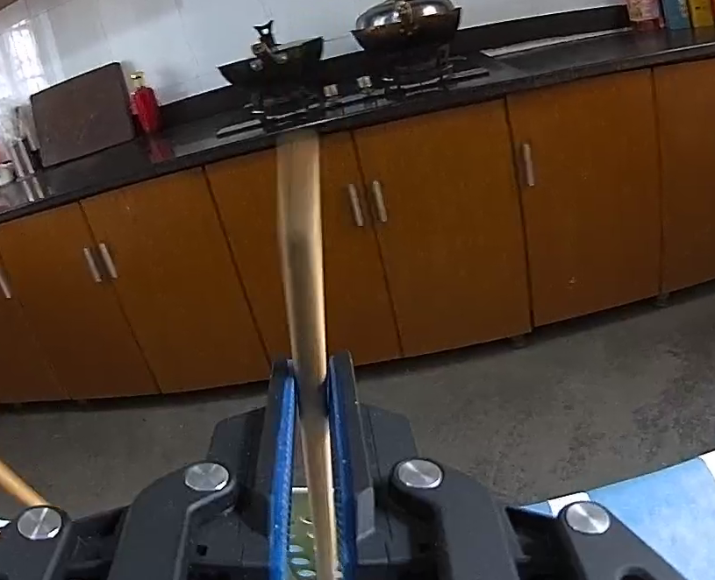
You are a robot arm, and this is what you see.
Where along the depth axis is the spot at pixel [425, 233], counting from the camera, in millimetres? Somewhere near 1369 millimetres.
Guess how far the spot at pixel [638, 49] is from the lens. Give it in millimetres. Close to 1204 millimetres.
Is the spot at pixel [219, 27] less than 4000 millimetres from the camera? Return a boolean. true
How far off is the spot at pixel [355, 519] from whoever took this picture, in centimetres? Maybe 7.7 centimetres.
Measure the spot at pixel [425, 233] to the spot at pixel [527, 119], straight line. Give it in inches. Around 15.2 inches.
